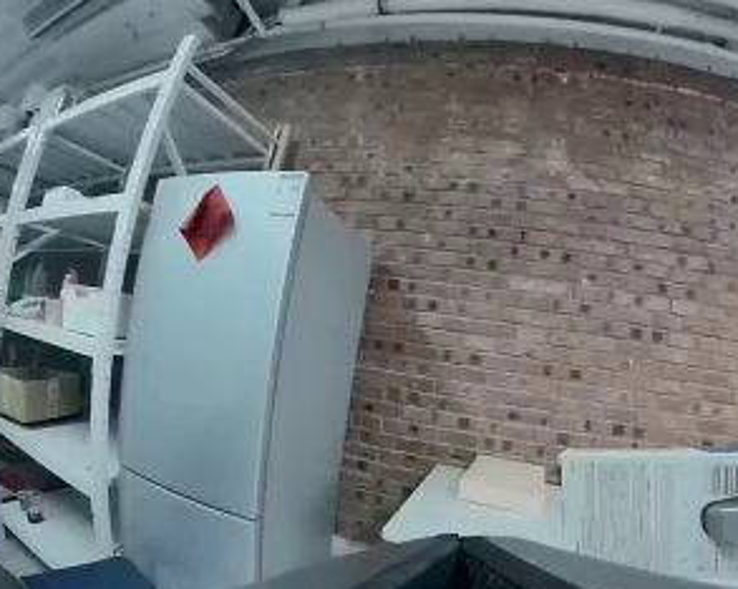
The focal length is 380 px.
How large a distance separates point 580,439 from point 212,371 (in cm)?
115.7

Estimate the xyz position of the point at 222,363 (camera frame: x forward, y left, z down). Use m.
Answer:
(0.901, 0.354, 0.158)

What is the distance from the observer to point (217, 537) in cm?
83.5

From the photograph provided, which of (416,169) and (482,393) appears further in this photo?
(416,169)

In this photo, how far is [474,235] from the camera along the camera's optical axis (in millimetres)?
1352

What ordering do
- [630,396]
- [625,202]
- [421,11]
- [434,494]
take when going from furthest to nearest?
[421,11]
[625,202]
[630,396]
[434,494]

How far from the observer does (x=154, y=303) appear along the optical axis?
100.8cm

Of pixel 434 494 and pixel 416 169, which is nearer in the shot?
pixel 434 494

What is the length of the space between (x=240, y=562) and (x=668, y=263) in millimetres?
1631

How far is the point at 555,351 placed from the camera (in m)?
1.182

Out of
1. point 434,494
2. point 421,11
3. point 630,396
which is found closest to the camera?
point 434,494

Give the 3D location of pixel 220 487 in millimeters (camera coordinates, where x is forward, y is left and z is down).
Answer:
(852, 381, 456)

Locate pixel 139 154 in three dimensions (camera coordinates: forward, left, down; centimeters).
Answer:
(106.2, 67.4, -41.6)

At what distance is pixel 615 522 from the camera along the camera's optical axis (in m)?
0.176

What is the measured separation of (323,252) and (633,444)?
1191 mm

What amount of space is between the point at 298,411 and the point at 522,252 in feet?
3.006

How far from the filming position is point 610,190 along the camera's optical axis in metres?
1.209

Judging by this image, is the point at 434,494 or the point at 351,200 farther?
the point at 351,200

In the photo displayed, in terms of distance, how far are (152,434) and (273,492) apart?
37.0 centimetres

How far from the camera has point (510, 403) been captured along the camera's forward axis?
3.948ft

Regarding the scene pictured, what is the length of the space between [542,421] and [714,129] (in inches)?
54.20

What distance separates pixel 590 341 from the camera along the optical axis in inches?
45.10

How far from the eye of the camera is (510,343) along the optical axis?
1241 mm
